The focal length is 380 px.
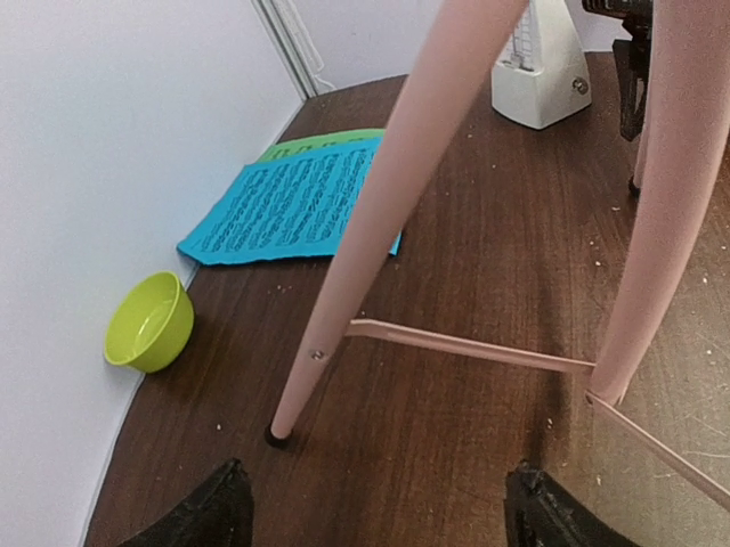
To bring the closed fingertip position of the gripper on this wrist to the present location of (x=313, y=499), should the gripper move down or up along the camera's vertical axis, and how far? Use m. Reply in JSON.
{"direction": "down", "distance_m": 0.090}

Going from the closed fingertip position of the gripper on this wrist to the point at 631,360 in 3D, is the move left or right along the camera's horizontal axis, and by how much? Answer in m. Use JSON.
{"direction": "right", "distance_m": 0.102}

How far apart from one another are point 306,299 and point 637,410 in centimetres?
27.8

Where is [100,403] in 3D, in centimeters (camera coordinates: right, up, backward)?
(-29.5, -12.7, -32.7)

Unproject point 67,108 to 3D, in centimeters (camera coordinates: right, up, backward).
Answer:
(-33.3, 19.1, -29.2)

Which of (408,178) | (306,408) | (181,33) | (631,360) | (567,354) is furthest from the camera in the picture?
(181,33)

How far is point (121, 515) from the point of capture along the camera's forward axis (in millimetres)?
256

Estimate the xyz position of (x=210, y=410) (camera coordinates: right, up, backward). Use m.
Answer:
(-0.143, -0.109, -0.300)

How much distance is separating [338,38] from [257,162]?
0.313 m

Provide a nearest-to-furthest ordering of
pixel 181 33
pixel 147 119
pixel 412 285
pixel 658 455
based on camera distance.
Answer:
pixel 658 455, pixel 412 285, pixel 147 119, pixel 181 33

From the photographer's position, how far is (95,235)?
0.338 m

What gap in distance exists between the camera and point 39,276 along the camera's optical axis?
0.277 m

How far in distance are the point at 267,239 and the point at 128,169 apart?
0.197 m

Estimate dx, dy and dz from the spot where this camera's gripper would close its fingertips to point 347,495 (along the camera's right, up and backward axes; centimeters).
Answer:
(-1.9, -8.3, -12.9)

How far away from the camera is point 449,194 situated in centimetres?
36.6

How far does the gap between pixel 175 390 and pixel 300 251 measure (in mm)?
187

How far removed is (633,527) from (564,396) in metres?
0.095

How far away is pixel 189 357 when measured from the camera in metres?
0.349

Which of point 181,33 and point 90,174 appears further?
point 181,33

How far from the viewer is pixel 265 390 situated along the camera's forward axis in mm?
296

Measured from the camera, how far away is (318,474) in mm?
237

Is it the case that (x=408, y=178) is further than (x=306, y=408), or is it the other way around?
(x=306, y=408)

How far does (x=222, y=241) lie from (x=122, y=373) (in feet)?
0.654

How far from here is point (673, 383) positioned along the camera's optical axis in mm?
189

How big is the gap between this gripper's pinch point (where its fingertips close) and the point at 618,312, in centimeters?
9.9

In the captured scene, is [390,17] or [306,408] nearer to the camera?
[306,408]

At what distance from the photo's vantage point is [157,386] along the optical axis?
13.38 inches
